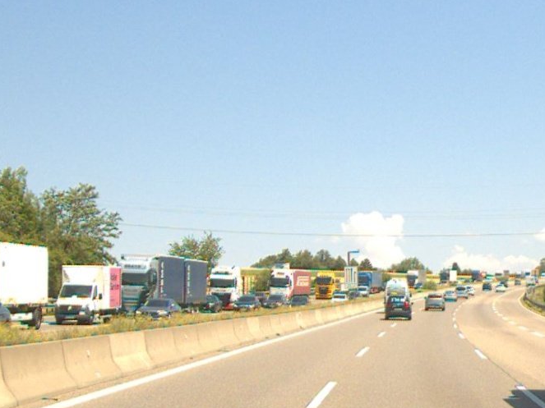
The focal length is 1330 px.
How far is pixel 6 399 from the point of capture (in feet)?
61.4

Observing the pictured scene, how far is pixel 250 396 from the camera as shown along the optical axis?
70.4 feet

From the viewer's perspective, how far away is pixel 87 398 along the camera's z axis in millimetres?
20815

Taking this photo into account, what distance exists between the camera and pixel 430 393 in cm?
2258

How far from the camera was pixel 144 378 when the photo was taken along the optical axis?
2570 centimetres

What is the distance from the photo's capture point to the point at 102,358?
25.2 meters

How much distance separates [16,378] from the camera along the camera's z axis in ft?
64.6

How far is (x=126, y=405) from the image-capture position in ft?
63.0

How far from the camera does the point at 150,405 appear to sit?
63.9 ft
